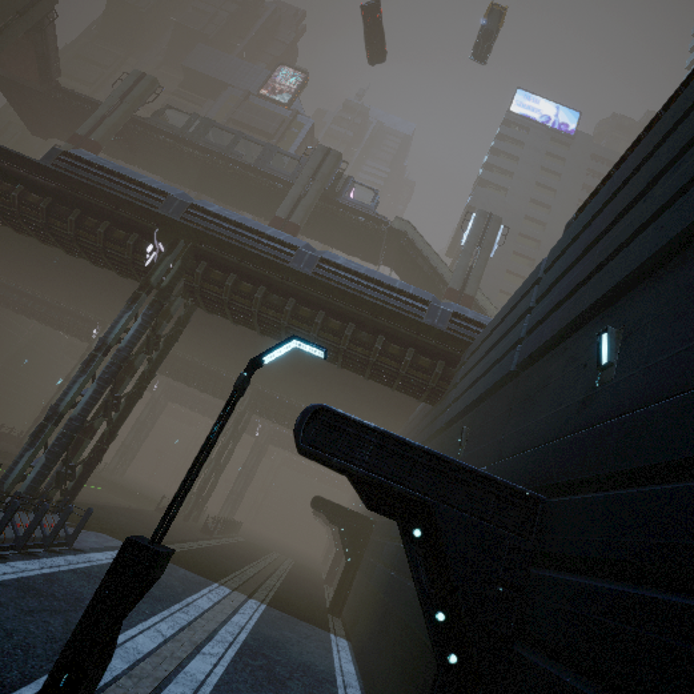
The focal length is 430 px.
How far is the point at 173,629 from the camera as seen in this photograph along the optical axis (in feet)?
33.8

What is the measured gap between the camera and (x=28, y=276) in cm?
3542

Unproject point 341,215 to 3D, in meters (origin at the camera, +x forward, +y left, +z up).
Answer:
(36.24, 0.32, 10.83)

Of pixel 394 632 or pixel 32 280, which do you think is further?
pixel 32 280

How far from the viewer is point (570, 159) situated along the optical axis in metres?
58.3

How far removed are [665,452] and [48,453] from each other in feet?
59.0

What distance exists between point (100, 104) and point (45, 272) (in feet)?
52.0

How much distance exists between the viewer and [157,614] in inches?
424

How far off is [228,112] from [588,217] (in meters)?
56.7

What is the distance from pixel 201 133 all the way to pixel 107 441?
97.4 feet

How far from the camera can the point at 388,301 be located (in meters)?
17.7

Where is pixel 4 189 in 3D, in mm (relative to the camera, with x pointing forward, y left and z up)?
(19230, 14346, 6538)

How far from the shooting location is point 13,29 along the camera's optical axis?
32955 mm

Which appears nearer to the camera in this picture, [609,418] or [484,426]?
[609,418]

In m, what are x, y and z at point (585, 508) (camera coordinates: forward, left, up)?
(4.73, -2.79, -1.89)

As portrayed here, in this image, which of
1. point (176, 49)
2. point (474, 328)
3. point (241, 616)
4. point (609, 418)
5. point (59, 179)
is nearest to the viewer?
point (609, 418)

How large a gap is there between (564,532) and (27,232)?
24593 millimetres

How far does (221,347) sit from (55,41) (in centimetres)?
2930

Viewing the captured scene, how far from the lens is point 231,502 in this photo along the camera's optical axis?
4989 centimetres

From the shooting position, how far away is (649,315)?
5.56 metres

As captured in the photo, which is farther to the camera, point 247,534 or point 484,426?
point 247,534

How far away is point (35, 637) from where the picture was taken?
24.0 ft

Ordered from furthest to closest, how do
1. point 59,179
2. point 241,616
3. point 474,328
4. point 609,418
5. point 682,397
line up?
point 59,179, point 474,328, point 241,616, point 609,418, point 682,397
